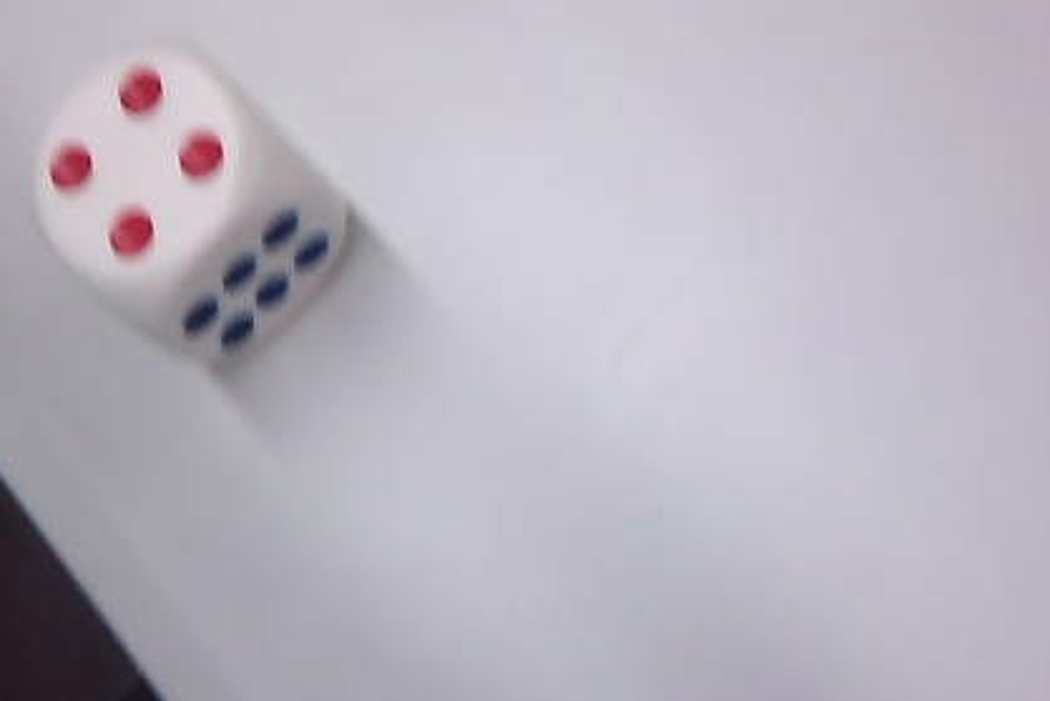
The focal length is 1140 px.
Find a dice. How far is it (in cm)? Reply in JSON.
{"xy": [182, 197], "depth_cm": 36.6}
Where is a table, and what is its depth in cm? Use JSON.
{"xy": [749, 275], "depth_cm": 40.1}
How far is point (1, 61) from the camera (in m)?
0.510
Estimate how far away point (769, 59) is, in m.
0.414
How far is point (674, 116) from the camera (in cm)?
42.0
